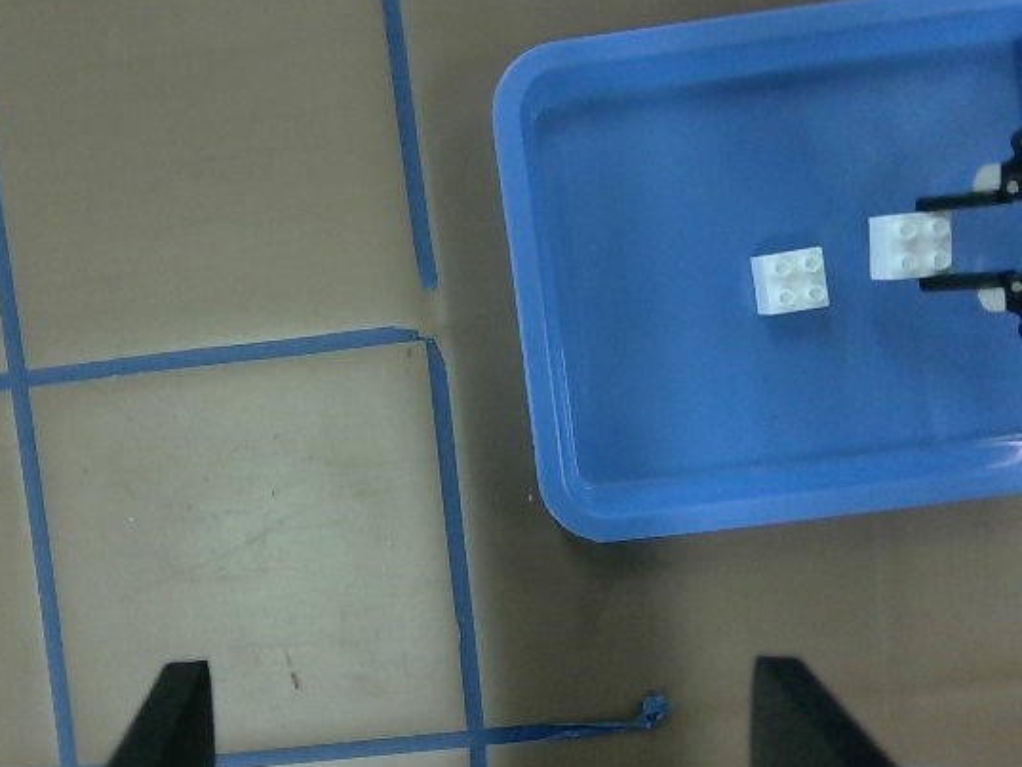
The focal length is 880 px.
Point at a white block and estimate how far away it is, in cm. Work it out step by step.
Position in the image: (790, 282)
Opposite edges: (754, 286), (825, 276)
Size in pixels = sqrt((825 - 754)**2 + (286 - 276)**2) = 72 px
Real size ~ 3.7 cm
Depth = focal length * real size / size in pixels = 880 * 3.7 / 72 = 45.2 cm
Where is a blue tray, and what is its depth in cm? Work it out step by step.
Position in the image: (672, 153)
Opposite edges: (753, 16), (816, 516)
Size in pixels = sqrt((816 - 753)**2 + (516 - 16)**2) = 504 px
Real size ~ 26.6 cm
Depth = focal length * real size / size in pixels = 880 * 26.6 / 504 = 46.4 cm
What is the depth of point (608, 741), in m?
0.514
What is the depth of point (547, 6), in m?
0.493
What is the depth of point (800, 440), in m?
0.501
